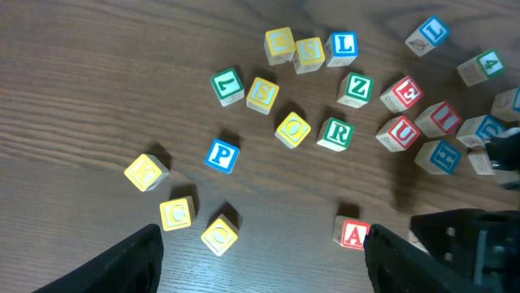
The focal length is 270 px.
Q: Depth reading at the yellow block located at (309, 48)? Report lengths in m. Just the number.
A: 0.31
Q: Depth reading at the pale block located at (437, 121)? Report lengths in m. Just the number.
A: 0.31
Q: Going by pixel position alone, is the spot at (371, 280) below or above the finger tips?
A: below
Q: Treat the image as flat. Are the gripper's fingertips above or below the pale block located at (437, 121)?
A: below
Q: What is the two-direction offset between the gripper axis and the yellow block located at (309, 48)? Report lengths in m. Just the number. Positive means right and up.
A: [0.06, 0.04]
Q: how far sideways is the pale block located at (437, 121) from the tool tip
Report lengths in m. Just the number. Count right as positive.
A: 0.21
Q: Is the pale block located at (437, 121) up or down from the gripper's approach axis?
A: down
